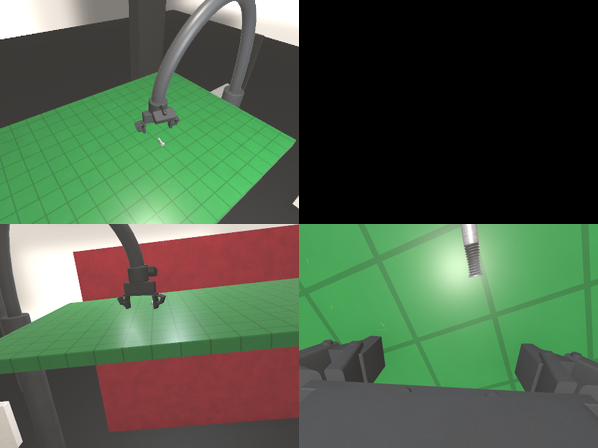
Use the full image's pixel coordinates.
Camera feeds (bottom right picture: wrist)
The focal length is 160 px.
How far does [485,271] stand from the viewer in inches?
3.63

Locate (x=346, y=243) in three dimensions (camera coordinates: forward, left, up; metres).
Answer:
(0.090, 0.057, 0.052)

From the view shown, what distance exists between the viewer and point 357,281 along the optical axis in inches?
3.85

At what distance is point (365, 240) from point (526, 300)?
0.325 ft

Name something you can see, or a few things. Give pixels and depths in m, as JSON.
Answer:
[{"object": "bolt", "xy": [471, 248], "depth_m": 0.079}]

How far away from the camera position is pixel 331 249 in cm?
9.2

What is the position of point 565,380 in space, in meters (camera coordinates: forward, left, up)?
(0.065, -0.048, -0.018)

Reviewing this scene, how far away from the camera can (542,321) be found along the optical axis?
10.1 centimetres

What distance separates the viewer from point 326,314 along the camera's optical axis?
107 mm

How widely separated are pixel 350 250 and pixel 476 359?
0.103m

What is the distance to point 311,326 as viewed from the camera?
111mm

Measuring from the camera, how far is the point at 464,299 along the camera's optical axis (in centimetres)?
9.9

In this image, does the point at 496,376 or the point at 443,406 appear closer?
the point at 443,406

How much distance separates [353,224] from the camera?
8.6cm

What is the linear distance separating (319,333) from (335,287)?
0.037 meters

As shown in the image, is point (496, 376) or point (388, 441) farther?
point (496, 376)

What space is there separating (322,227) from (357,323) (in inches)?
2.17

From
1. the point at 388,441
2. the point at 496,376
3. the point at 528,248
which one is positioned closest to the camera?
the point at 388,441
